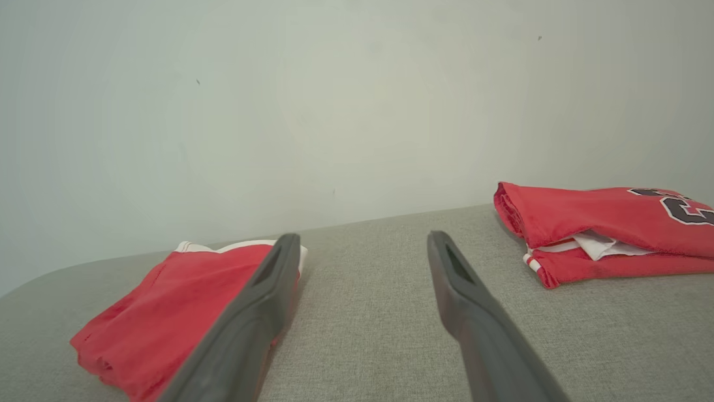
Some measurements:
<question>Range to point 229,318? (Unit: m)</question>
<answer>It's 0.075 meters away.</answer>
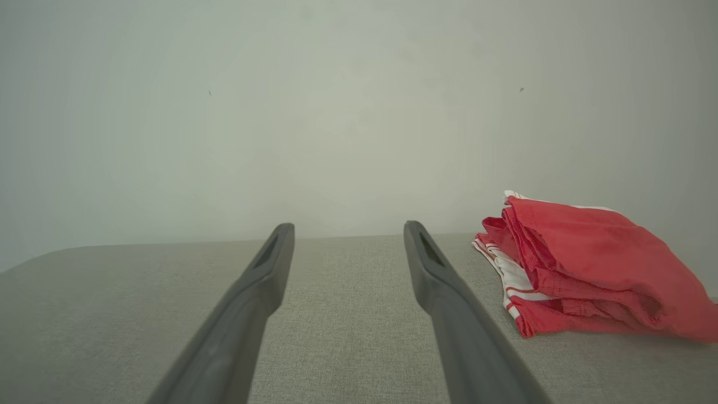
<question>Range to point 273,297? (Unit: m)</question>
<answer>It's 0.085 meters away.</answer>
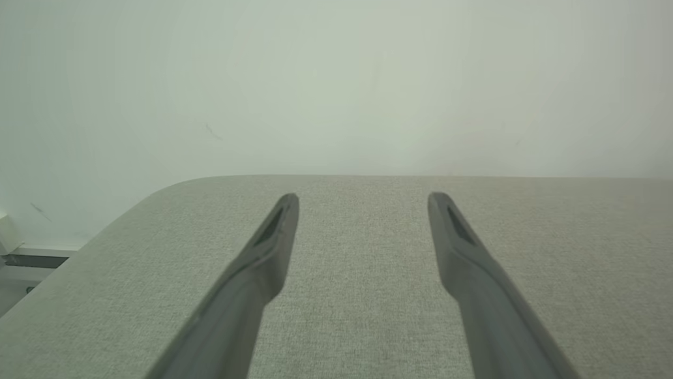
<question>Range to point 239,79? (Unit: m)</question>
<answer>It's 0.592 meters away.</answer>
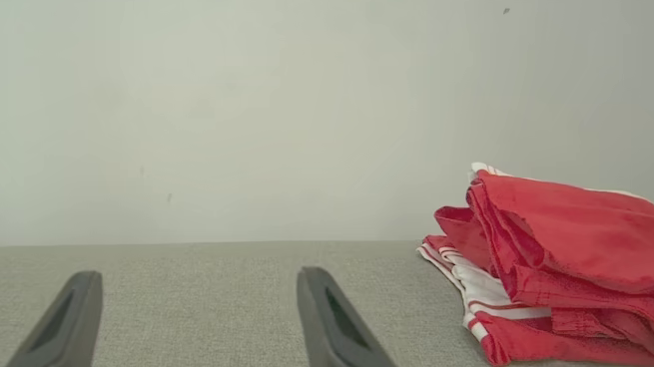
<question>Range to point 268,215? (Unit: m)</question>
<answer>It's 0.654 meters away.</answer>
